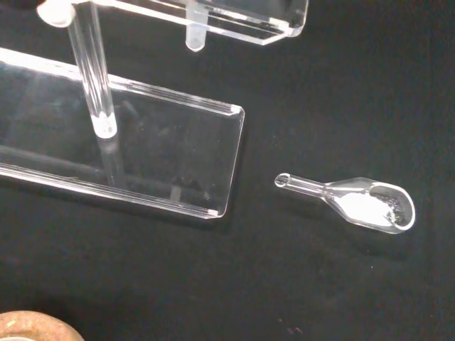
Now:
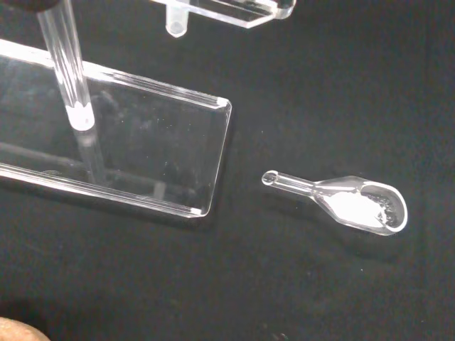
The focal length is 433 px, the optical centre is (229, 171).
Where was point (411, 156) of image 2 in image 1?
[418, 158]
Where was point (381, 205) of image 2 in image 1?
[389, 205]
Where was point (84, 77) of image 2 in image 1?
[108, 88]
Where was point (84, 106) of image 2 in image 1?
[108, 115]
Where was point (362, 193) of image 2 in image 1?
[371, 194]
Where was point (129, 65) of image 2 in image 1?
[147, 77]
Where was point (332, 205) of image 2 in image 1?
[342, 205]
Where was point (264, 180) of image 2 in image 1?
[276, 182]
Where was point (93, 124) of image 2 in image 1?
[115, 132]
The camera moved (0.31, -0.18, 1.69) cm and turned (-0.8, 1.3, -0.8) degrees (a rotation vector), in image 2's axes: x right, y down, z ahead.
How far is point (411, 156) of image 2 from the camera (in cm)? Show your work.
Same point in image 1: (418, 158)
Lens distortion: small
Without the rotation = (418, 158) rotated by (0.8, -1.3, 0.8) degrees = (407, 155)
Parallax in x = 407 - 411 = -4 px, too small to triangulate
Estimated depth ≈ 35.0 cm
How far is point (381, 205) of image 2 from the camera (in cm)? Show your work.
Same point in image 1: (389, 205)
Lens distortion: small
Without the rotation = (389, 205) rotated by (0.8, -1.3, 0.8) degrees = (377, 201)
Parallax in x = 377 - 381 = -4 px, too small to triangulate
Estimated depth ≈ 31.5 cm
